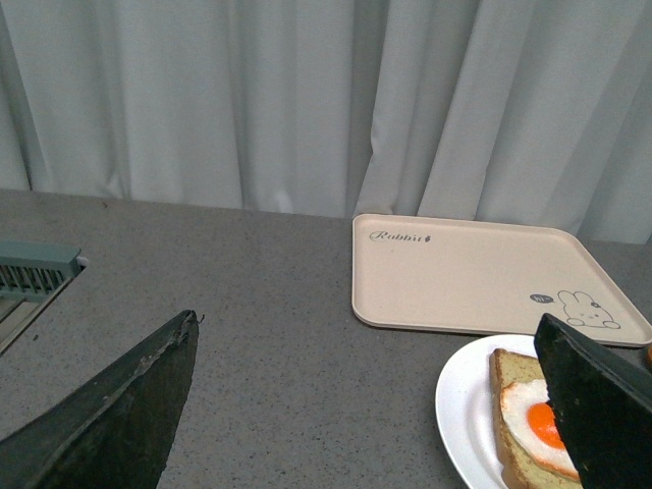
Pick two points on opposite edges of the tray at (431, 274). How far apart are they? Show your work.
Actual size ≈ 38.4 cm
Edges: (352, 268), (618, 288)
Size in pixels = √((618 − 352)² + (288 − 268)²) = 267 px
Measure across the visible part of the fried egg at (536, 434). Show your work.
Actual size ≈ 7.6 cm
Edges: (518, 382), (548, 468)
Size in pixels = √((548 − 518)² + (468 − 382)²) = 91 px
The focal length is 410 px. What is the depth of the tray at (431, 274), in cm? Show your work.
Distance = focal length × actual size ÷ size in pixels = 410 × 38.4 ÷ 267 = 59.0 cm
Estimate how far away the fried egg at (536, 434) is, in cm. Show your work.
Distance = focal length × actual size ÷ size in pixels = 410 × 7.6 ÷ 91 = 34.2 cm
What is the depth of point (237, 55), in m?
0.583
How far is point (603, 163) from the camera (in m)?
0.627
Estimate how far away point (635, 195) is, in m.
0.657
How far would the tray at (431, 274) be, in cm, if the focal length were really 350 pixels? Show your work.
Distance = focal length × actual size ÷ size in pixels = 350 × 38.4 ÷ 267 = 50.3 cm
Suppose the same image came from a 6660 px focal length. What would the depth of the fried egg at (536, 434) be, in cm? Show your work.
Distance = focal length × actual size ÷ size in pixels = 6660 × 7.6 ÷ 91 = 556.2 cm
